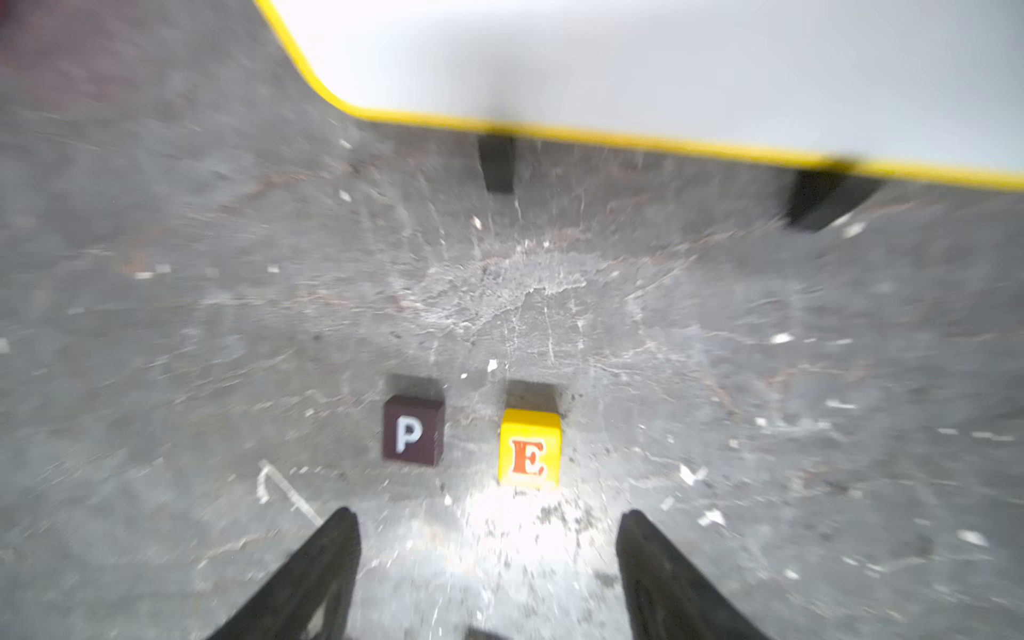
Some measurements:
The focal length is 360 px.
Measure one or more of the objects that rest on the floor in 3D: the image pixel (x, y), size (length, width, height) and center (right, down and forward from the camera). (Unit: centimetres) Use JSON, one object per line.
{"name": "yellow letter block", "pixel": [530, 441], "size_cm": [3.2, 2.7, 1.9], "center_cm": [0.9, 5.9, 18.3]}

